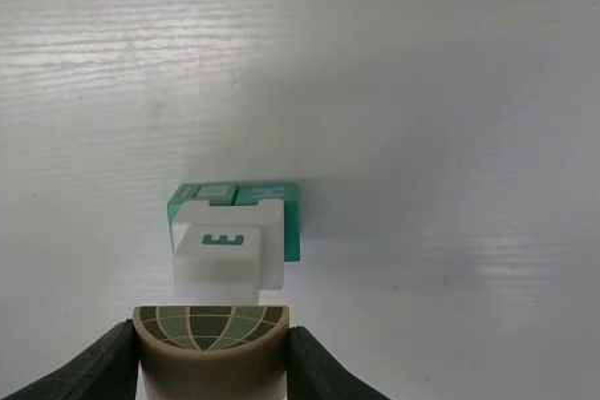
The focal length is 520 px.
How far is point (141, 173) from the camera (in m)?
0.26
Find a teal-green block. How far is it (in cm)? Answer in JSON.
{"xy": [218, 194], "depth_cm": 24.0}
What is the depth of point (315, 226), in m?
0.27
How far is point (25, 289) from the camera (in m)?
0.30
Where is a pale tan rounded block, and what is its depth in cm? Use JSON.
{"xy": [203, 394], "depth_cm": 13.2}
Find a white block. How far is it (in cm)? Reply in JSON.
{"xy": [215, 258], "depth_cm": 18.1}
